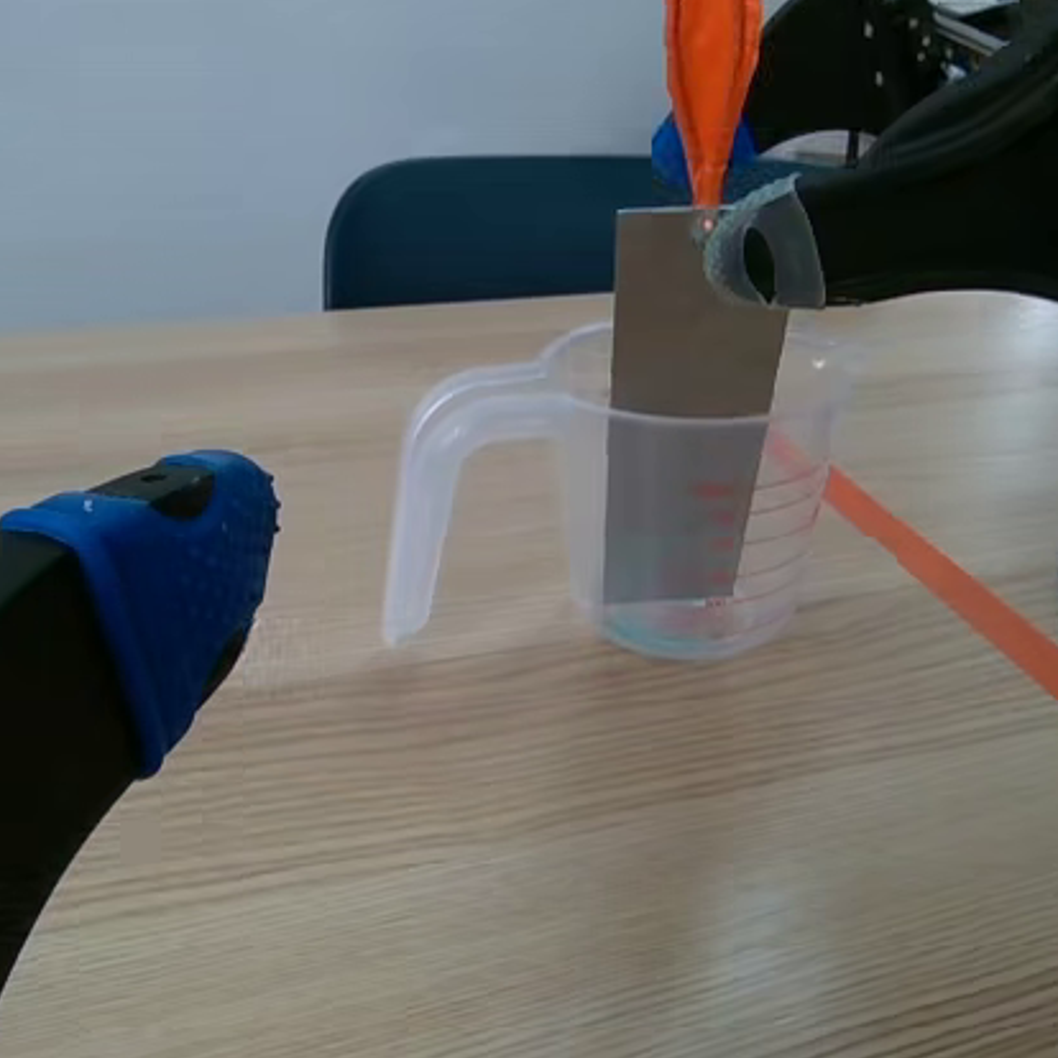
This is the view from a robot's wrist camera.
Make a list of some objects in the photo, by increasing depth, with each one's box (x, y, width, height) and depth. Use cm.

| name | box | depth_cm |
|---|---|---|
| clear plastic measuring cup | [383, 325, 465, 334] | 28.3 |
| dark blue chair | [325, 156, 477, 153] | 74.3 |

